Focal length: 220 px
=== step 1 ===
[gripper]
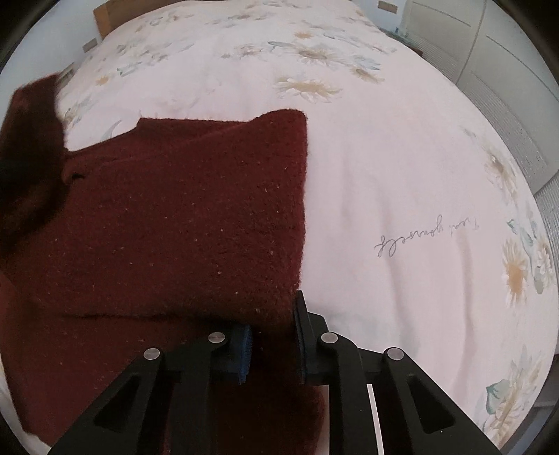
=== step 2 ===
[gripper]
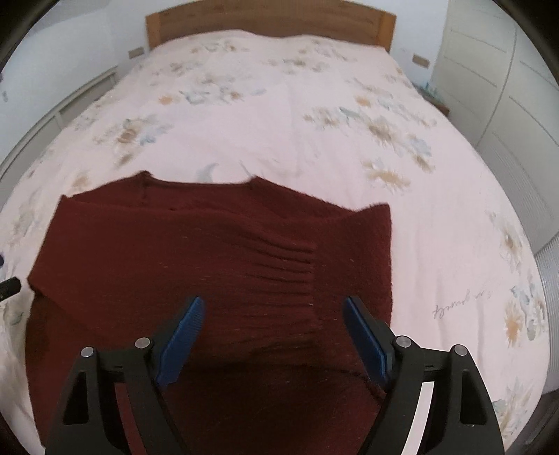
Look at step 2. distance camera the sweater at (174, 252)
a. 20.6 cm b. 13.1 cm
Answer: a
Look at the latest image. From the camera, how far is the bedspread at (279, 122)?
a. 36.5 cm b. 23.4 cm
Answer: a
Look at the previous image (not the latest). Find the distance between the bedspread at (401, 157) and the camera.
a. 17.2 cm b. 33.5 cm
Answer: a
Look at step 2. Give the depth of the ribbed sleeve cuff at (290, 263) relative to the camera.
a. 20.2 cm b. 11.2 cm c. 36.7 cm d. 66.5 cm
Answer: a
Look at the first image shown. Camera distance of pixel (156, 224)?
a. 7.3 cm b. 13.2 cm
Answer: b
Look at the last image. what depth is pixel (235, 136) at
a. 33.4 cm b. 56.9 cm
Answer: a
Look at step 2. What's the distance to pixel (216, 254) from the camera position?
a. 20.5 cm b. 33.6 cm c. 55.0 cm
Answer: a
